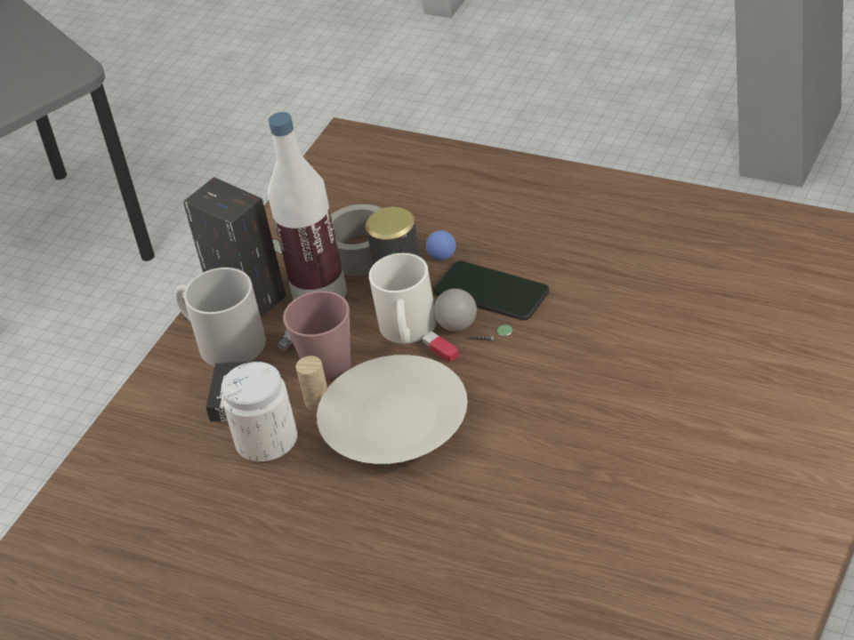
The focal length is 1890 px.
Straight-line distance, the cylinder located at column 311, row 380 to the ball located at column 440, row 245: 0.31 m.
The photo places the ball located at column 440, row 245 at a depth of 2.61 m.
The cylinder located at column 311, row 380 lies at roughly 2.41 m from the camera.
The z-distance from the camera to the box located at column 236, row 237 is 2.49 m.
